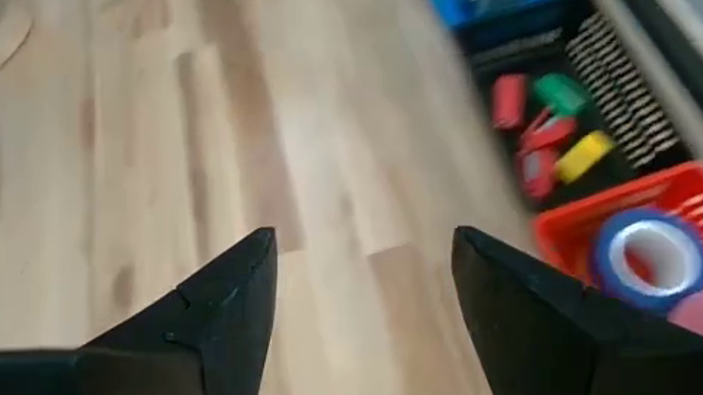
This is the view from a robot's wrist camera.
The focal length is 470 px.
Between the red basket near <681, 190> and the black basket near <555, 38>, the end-of-arm tool is nearest to the red basket.
The gap between the jaw tips and the blue tape roll is about 10.1 inches.
